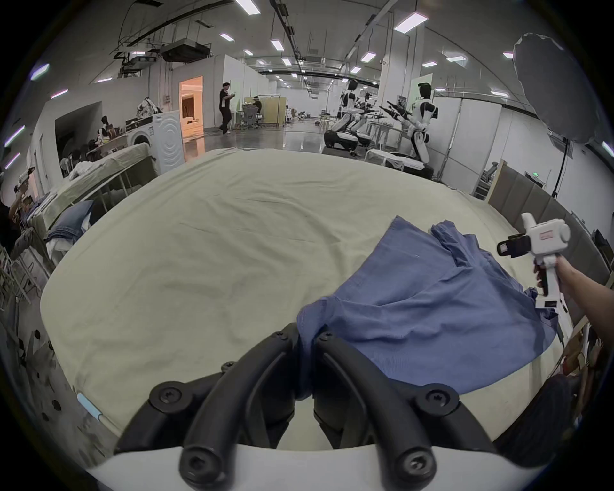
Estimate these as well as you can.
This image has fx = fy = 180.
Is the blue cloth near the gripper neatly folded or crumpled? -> The blue cloth is loosely spread and crumpled.
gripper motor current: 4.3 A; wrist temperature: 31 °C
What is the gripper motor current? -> 4.3 A
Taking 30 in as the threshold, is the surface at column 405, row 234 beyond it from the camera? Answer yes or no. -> No
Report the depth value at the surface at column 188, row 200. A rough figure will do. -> 16 in
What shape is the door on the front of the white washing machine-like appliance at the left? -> The door on its front is round.
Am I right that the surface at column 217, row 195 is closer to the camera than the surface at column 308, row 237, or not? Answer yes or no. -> No
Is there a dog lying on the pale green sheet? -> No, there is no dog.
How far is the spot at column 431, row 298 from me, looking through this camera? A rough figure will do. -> 8 in
